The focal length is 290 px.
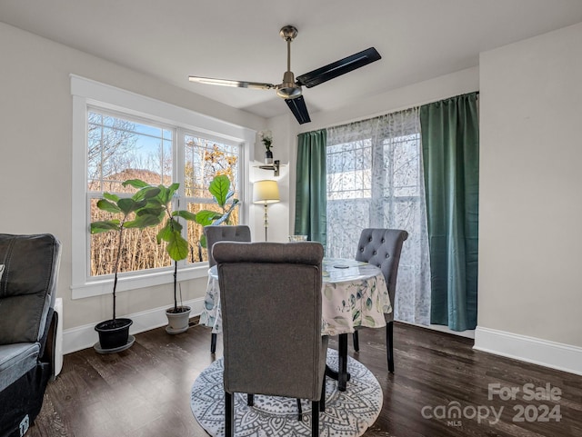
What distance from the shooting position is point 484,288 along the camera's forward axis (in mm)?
2645

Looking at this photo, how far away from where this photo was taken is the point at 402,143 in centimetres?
331

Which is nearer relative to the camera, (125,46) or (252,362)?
(252,362)

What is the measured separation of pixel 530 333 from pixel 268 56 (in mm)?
3301

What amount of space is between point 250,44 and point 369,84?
1.43 meters

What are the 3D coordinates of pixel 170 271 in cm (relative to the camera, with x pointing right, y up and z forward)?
(-139, -61, 334)

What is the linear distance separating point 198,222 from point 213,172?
0.93m

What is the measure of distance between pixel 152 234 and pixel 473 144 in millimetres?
3481

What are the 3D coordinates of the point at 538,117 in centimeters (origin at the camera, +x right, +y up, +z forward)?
(203, 83, 238)

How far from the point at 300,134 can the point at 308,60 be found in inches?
58.8

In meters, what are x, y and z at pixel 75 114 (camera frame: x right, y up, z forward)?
(-1.92, 0.92, 2.59)

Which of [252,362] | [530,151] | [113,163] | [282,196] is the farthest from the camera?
[282,196]

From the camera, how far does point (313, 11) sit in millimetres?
2070

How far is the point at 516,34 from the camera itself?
2.37 metres

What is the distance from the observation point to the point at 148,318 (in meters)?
3.09

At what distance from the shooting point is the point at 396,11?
6.86ft

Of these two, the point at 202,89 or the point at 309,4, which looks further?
the point at 202,89

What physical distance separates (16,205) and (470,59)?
413cm

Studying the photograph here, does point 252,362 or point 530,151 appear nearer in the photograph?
point 252,362

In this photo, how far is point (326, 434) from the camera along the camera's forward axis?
60.4 inches

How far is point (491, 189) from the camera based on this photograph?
8.56 ft

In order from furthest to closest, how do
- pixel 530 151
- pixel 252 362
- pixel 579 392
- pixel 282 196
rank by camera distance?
pixel 282 196 > pixel 530 151 > pixel 579 392 > pixel 252 362

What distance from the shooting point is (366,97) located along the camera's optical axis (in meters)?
3.61
